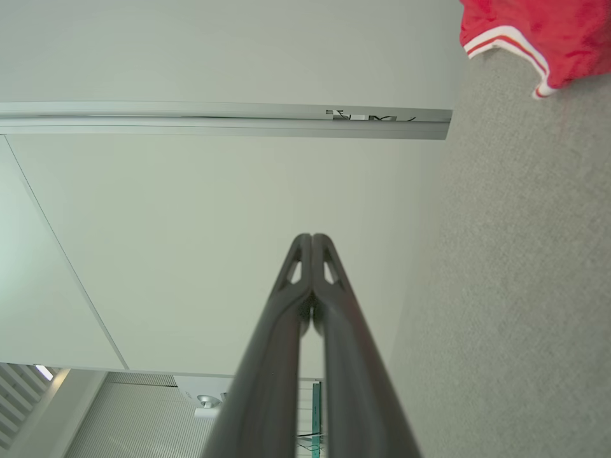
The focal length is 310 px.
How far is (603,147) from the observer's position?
0.146 meters

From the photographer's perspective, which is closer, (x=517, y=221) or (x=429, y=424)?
(x=517, y=221)

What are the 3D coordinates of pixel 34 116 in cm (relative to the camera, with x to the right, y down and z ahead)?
(-61.0, -25.2, 69.1)

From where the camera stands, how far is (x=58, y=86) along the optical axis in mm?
648

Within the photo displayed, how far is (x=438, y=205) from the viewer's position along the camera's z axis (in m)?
0.377

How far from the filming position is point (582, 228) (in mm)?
158

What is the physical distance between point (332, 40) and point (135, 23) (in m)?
0.370

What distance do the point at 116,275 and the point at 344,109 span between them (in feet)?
2.728

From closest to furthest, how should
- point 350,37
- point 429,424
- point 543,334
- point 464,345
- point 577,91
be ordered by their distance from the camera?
point 577,91 < point 543,334 < point 464,345 < point 429,424 < point 350,37

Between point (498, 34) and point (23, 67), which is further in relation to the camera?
point (23, 67)

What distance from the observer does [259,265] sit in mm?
911

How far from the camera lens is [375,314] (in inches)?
39.47

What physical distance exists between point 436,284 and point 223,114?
0.546 metres

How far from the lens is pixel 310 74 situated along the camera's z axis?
60.7 centimetres

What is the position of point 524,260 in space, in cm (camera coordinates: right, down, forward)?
(14.9, 2.1, 20.4)

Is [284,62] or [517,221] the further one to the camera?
[284,62]

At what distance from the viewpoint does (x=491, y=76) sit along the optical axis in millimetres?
260

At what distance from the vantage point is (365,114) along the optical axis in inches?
25.39

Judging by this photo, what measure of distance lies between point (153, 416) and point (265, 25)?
8.228 feet

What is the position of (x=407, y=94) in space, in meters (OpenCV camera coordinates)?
(0.205, -0.274, 0.618)

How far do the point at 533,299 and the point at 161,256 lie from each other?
91.3cm

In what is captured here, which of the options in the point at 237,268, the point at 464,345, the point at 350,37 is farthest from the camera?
the point at 237,268

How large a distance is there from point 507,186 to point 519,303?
0.282ft
